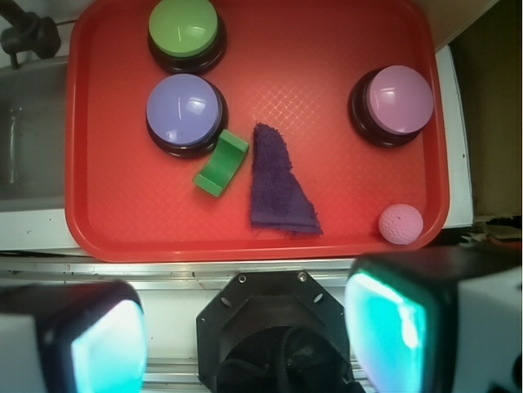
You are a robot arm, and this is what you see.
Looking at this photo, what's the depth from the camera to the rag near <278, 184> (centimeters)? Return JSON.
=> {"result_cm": 27.7}
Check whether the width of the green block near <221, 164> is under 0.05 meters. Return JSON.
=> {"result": true}
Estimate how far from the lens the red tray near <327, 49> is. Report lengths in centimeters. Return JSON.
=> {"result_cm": 29.6}
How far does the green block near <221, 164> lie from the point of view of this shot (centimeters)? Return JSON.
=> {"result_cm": 27.9}
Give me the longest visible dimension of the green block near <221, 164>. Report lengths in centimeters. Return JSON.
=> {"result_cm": 6.1}
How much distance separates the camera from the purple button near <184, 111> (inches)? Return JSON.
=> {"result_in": 10.2}
